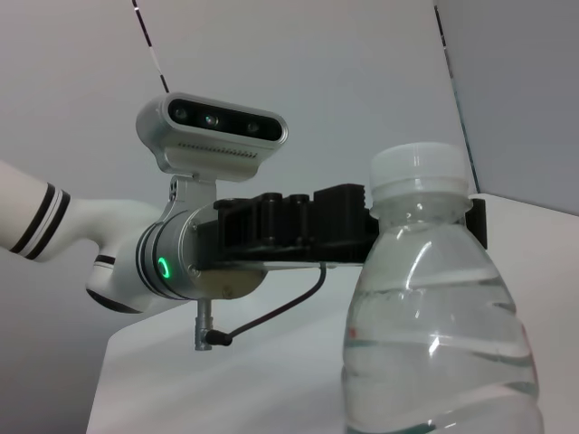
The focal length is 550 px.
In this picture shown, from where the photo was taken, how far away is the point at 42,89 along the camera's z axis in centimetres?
72.2

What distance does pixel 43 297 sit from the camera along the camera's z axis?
77.8 centimetres

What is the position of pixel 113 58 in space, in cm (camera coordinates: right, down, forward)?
(-24.2, -21.2, 73.3)

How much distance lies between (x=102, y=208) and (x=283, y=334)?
26.9 cm

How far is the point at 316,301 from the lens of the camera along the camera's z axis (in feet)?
2.222

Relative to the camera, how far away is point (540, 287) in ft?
1.794

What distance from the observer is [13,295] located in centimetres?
76.8

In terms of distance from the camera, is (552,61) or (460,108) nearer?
(552,61)

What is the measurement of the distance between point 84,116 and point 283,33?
0.969ft

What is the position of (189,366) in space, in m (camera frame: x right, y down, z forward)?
(-0.119, 0.167, 0.616)

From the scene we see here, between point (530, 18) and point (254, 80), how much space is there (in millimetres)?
360

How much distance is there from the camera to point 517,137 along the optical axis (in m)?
0.720

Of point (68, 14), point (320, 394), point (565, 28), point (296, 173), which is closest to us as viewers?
point (320, 394)

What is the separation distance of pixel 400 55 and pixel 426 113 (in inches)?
3.79

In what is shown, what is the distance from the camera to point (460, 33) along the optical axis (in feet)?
2.494

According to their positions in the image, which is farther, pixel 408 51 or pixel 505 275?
pixel 408 51

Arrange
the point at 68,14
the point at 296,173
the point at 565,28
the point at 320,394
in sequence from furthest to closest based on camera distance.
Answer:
the point at 296,173
the point at 68,14
the point at 565,28
the point at 320,394

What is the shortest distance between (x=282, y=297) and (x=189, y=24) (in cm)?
38.8

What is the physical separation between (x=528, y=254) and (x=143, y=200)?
514 millimetres

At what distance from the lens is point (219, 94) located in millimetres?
776

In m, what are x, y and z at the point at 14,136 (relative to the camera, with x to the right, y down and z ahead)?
(-0.369, -0.108, 0.726)

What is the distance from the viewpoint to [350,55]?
80.0cm

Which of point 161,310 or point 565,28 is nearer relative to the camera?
point 565,28
